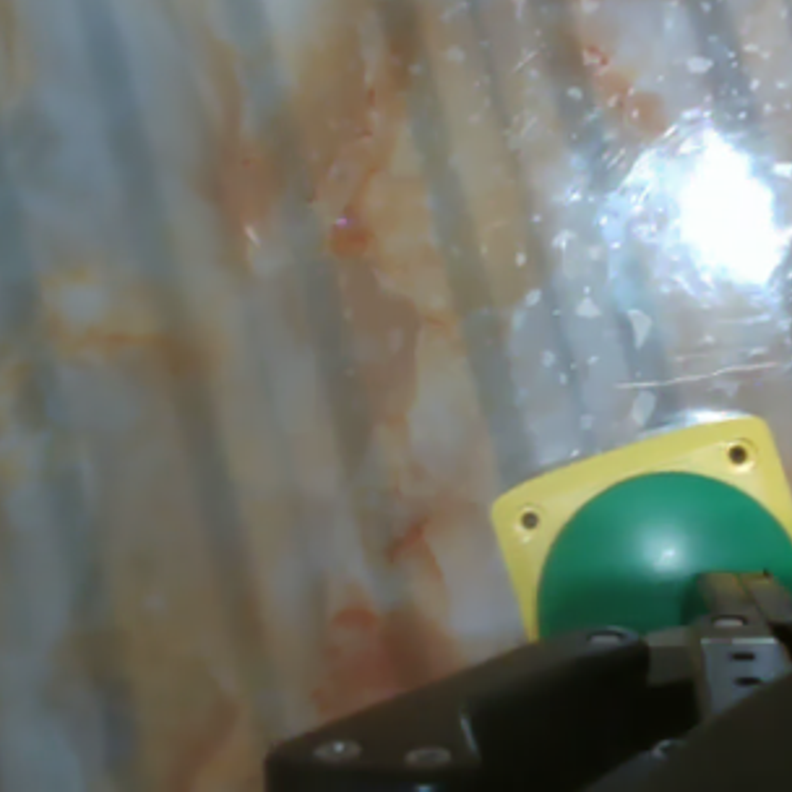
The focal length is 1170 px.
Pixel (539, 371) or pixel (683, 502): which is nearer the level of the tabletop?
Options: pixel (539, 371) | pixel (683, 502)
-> pixel (539, 371)
